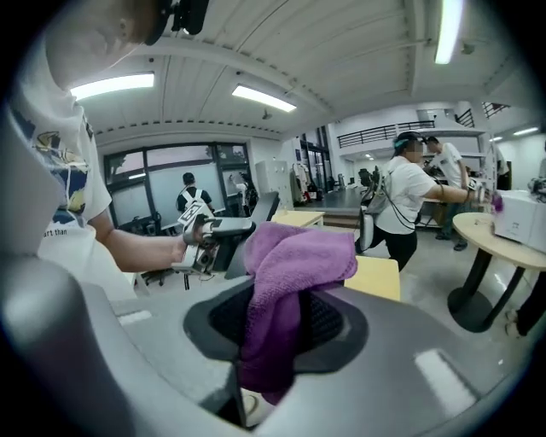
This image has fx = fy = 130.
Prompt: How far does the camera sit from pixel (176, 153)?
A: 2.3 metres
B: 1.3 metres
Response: A: 2.3 metres

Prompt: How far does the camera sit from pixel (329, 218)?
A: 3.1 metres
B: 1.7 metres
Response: A: 3.1 metres

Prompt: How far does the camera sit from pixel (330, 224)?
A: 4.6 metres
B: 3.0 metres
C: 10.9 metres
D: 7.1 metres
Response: B: 3.0 metres

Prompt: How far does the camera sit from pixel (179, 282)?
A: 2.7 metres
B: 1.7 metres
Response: B: 1.7 metres

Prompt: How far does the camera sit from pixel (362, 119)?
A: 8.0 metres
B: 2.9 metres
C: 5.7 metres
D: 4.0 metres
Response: C: 5.7 metres

